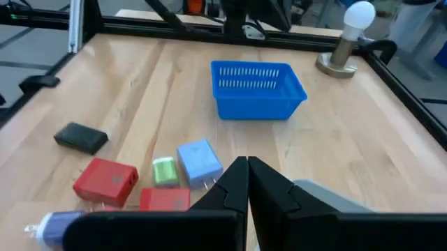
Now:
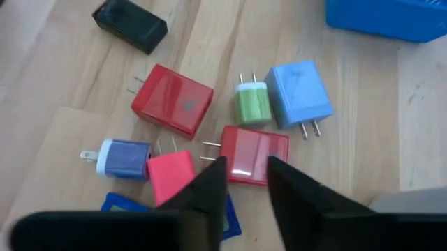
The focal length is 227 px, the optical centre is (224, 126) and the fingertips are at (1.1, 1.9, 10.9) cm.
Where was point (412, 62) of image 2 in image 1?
[283, 131]
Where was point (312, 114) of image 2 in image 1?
[206, 170]
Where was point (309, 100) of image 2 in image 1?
[203, 161]
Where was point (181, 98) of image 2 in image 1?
[110, 175]
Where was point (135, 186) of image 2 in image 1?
out of view
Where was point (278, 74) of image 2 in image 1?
[181, 151]
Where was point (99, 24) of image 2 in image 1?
[57, 142]
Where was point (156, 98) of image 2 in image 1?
[92, 179]
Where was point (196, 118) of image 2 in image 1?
[122, 187]
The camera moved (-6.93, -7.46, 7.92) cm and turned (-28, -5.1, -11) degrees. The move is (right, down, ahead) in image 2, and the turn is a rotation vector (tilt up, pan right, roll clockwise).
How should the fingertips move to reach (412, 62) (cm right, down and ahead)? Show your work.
Same point in image 1: (283, 131)
Lens distortion: small
Corrected for the turn = (283, 131) rotated by (28, 5.1, 11) degrees = (322, 27)
Parallax in x = 322 − 412 = -90 px
Pixels from centre = 322 − 224 = 98 px
Depth = (focal length × move right − pixels from centre × move ahead) ÷ parallax = (227 × (-6.93) − 98 × 7.92) ÷ (-90) = (-1573.11 − 776.16) ÷ (-90) = -2349.27 ÷ (-90) = 26.1 cm
Right of the camera ≈ 21.9 cm
Down from the camera ≈ -7.5 cm
Offset = (right, down, depth) − fingertips = (21.9, -7.5, 26.1) − (1.1, 1.9, 10.9) = (20.8, -9.4, 15.2) cm
Is that point where the fingertips would close? no
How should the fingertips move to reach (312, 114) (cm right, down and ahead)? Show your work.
Same point in image 1: (206, 170)
Lens distortion: small
Corrected for the turn = (206, 170) rotated by (28, 5.1, 11) degrees = (229, 55)
Parallax in x = 229 − 312 = -83 px
Pixels from centre = 229 − 224 = 5 px
Depth = (focal length × move right − pixels from centre × move ahead) ÷ parallax = (227 × (-6.93) − 5 × 7.92) ÷ (-83) = (-1573.11 − 39.6) ÷ (-83) = -1612.71 ÷ (-83) = 19.4 cm
Right of the camera = (x − centre x) × depth ÷ focal length = (312 − 224) × 19.4 ÷ 227 = 7.5 cm
Down from the camera = (y − centre y) × depth ÷ focal length = (114 − 126) × 19.4 ÷ 227 = -1.0 cm
Offset = (right, down, depth) − fingertips = (7.5, -1.0, 19.4) − (1.1, 1.9, 10.9) = (6.4, -2.9, 8.5) cm
Is that point where the fingertips would close? no
